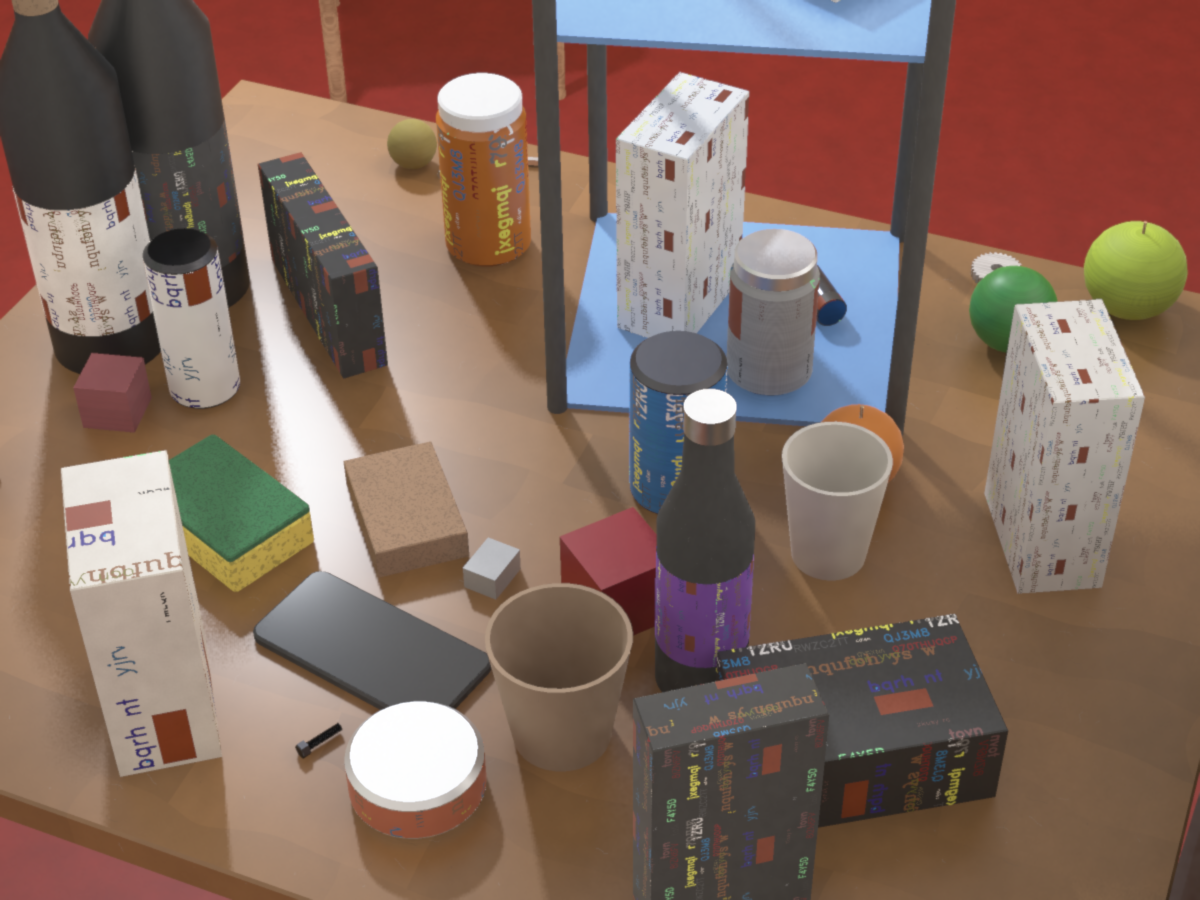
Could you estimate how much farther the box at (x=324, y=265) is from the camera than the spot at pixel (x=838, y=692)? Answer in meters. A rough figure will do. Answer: 0.3
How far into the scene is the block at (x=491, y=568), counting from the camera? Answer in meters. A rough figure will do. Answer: 1.4
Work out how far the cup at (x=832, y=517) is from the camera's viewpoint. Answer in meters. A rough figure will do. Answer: 1.3
